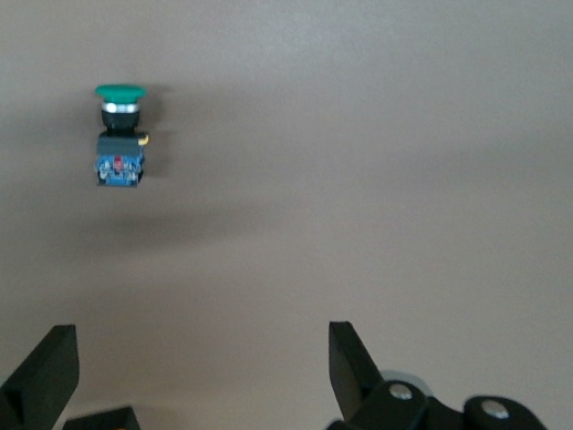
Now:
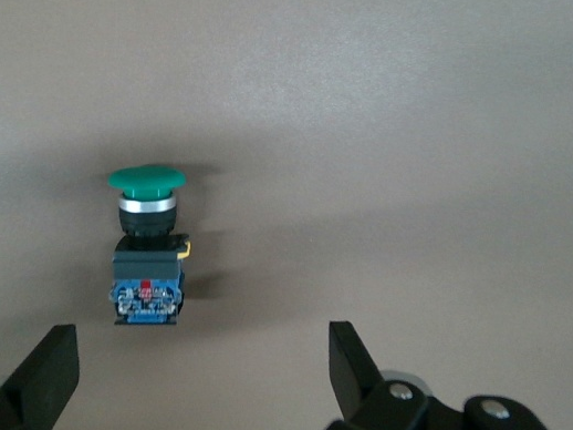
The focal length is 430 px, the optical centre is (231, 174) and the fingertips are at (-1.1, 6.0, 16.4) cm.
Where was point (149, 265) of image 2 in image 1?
[121, 147]
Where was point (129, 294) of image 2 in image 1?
[107, 166]
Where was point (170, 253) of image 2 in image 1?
[135, 139]
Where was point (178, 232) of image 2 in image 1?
[141, 130]
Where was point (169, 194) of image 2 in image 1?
[135, 101]
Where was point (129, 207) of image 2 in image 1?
[108, 108]
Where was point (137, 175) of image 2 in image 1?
[114, 88]
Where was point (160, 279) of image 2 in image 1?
[127, 156]
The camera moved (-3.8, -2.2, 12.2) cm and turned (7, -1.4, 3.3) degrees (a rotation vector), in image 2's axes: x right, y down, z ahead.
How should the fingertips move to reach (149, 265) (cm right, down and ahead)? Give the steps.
Match in image 1: (121, 147)
Lens distortion: small
Without the rotation = (121, 147) rotated by (-7, 1.4, -3.3) degrees = (132, 206)
Parallax in y = 206 - 265 = -59 px
Pixels from centre = 206 - 174 = 32 px
Depth = (focal length * move down - pixels from centre * move ahead) / parallax = (430 * (-2.2) - 32 * 12.2) / (-59) = (-946 - 390.4) / (-59) = -1336.4 / (-59) = 22.7 cm
Right of the camera = (x - centre x) * depth / focal length = (149 - 231) * 22.7 / 430 = -4.3 cm
Down from the camera = (y - centre y) * depth / focal length = (265 - 174) * 22.7 / 430 = 4.8 cm
Offset = (right, down, depth) - fingertips = (-4.3, 4.8, 22.7) - (-1.1, 6.0, 16.4) = (-3.2, -1.2, 6.3) cm
Between the fingers? no
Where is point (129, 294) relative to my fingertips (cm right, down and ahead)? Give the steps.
Match in image 1: (107, 166)
Lens distortion: small
Without the rotation = (107, 166) rotated by (-7, 1.4, -3.3) degrees = (119, 225)
Parallax in y = 225 - 294 = -69 px
Pixels from centre = 225 - 174 = 51 px
Depth = (focal length * move down - pixels from centre * move ahead) / parallax = (430 * (-2.2) - 51 * 12.2) / (-69) = (-946 - 622.2) / (-69) = -1568.2 / (-69) = 22.7 cm
Right of the camera = (x - centre x) * depth / focal length = (129 - 231) * 22.7 / 430 = -5.4 cm
Down from the camera = (y - centre y) * depth / focal length = (294 - 174) * 22.7 / 430 = 6.3 cm
Offset = (right, down, depth) - fingertips = (-5.4, 6.3, 22.7) - (-1.1, 6.0, 16.4) = (-4.3, 0.3, 6.3) cm
Between the fingers? no
